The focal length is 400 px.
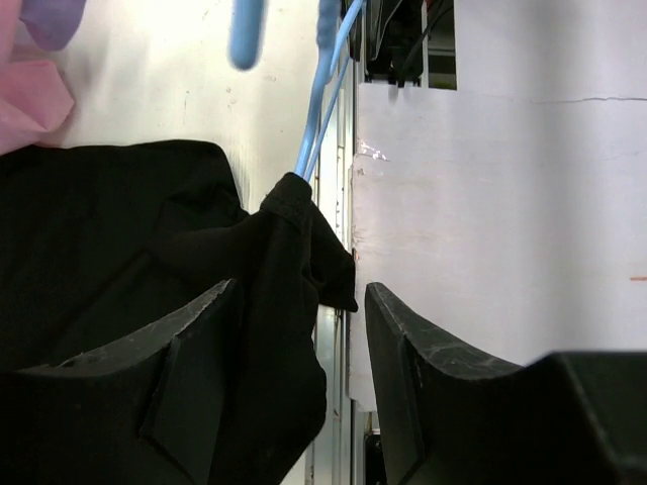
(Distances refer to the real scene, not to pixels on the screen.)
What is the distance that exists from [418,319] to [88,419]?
0.253 ft

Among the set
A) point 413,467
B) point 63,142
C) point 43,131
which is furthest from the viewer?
point 63,142

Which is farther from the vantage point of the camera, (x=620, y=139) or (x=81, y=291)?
(x=620, y=139)

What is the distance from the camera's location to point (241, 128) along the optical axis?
18.33 inches

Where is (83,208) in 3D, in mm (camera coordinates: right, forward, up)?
(-257, 436, 42)

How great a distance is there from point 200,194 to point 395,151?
23.1 cm

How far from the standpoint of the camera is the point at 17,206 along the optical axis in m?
0.434

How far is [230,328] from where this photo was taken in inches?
5.14

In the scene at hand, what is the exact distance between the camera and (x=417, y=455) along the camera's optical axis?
70mm

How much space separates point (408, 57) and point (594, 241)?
31.6cm

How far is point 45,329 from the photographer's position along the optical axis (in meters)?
0.417

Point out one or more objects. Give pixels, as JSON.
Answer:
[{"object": "hanger", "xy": [314, 108]}, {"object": "t-shirt", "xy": [274, 304]}]

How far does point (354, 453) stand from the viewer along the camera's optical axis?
1.390 feet

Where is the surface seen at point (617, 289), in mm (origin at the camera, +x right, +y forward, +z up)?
(358, 466, -51)

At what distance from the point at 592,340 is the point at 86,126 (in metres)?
0.637

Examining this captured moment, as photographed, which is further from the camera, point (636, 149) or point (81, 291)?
point (636, 149)

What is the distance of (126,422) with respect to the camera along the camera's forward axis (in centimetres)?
6.2

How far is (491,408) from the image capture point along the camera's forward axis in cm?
4.6
